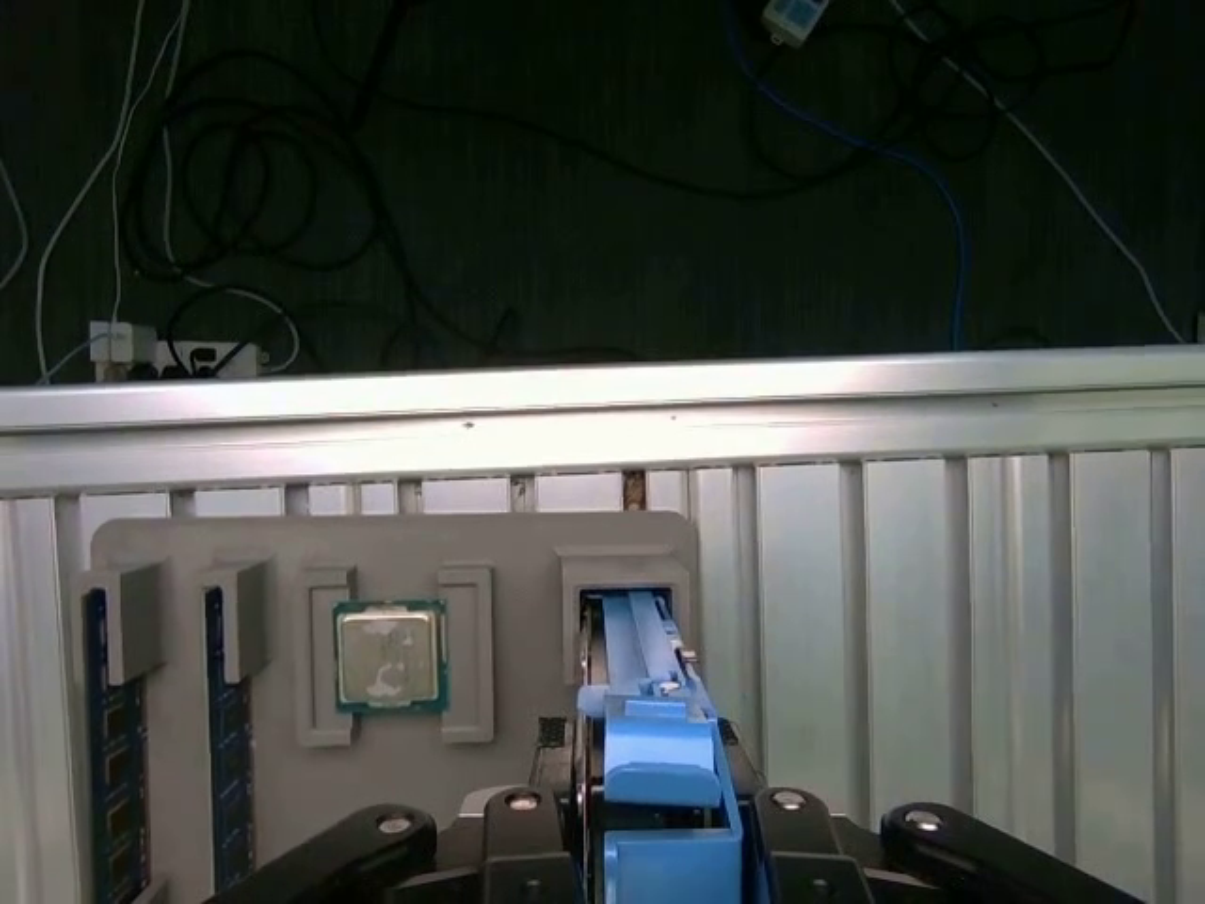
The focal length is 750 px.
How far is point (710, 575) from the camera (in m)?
0.27
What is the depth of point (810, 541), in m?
0.27
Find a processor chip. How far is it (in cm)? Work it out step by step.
Pixel: (386, 641)
Edges: (389, 604), (391, 709)
Size in the image = sqrt((391 - 389)^2 + (709 - 604)^2) = 105 px
Actual size: about 3.5 cm
Distance = focal length * actual size / size in the image = 750 * 3.5 / 105 = 25.0 cm
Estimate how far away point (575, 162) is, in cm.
109.1
